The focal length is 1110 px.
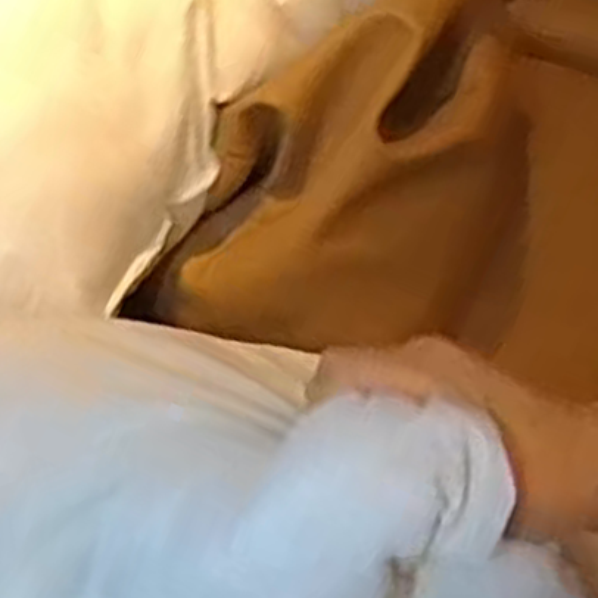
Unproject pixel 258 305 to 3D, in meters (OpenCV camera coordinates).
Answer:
(-0.032, 0.005, 0.877)

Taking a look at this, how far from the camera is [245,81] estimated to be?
0.81m

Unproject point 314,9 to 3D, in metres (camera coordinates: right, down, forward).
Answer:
(0.012, -0.222, 0.836)

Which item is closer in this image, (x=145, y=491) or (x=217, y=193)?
(x=145, y=491)

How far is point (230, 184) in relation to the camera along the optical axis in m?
0.85

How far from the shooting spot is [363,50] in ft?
2.55

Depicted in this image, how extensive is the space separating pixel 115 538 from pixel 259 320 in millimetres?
480

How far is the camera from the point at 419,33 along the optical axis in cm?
77.7

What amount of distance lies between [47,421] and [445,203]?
45.6 centimetres

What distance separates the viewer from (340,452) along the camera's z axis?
345 millimetres

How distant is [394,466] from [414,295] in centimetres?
53.4

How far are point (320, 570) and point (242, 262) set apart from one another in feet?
1.69

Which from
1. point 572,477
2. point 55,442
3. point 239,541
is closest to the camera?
point 239,541

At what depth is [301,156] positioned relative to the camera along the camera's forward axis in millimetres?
814

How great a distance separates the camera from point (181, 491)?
390 millimetres

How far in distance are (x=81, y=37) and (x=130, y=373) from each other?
41.1cm

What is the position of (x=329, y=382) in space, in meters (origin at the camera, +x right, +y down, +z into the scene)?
(0.009, 0.026, 0.365)

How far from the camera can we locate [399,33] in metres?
0.78

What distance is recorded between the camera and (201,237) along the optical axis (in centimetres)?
91.2

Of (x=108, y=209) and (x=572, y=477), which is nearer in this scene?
(x=572, y=477)

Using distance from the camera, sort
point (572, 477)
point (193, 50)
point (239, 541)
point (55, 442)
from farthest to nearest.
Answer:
point (193, 50) → point (55, 442) → point (572, 477) → point (239, 541)

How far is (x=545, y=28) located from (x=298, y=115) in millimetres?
575
